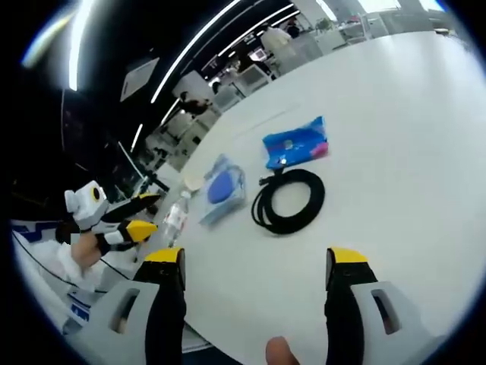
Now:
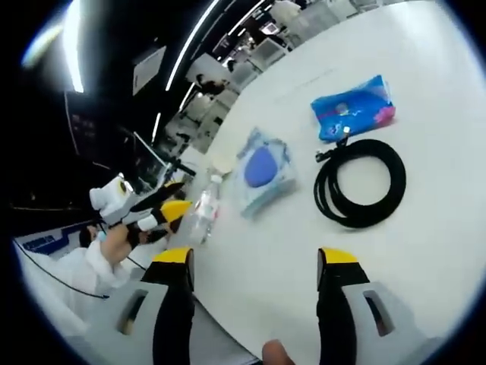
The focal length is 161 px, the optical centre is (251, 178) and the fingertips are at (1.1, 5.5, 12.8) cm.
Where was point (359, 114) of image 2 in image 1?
[300, 148]
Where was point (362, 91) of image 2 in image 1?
[306, 129]
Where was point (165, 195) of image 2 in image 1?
[139, 206]
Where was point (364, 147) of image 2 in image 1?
[296, 175]
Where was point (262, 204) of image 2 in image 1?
[217, 217]
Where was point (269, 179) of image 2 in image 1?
[225, 197]
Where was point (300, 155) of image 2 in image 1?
[250, 179]
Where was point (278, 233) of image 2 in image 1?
[227, 239]
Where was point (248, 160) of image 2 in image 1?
[213, 181]
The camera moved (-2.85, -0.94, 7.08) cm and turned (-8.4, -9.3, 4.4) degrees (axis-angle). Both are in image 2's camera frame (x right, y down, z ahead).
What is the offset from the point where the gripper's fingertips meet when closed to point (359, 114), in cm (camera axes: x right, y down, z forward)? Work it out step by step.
Same point in image 1: (300, 148)
Lens distortion: too large to triangulate
Depth by eye ≈ 17.9 cm
Right of the camera ≈ 15.4 cm
Down from the camera ≈ -9.1 cm
Offset = (right, down, depth) − fingertips = (15.4, -9.1, 17.9) − (1.1, 5.5, 12.8) = (14.3, -14.6, 5.1) cm
Between the fingers? no
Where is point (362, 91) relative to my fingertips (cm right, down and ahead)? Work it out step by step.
Same point in image 1: (306, 129)
Lens distortion: too large to triangulate
Depth by eye ≈ 16.8 cm
Right of the camera ≈ 16.2 cm
Down from the camera ≈ -12.7 cm
Offset = (right, down, depth) − fingertips = (16.2, -12.7, 16.8) − (1.1, 5.5, 12.8) = (15.1, -18.2, 4.0) cm
Between the fingers? no
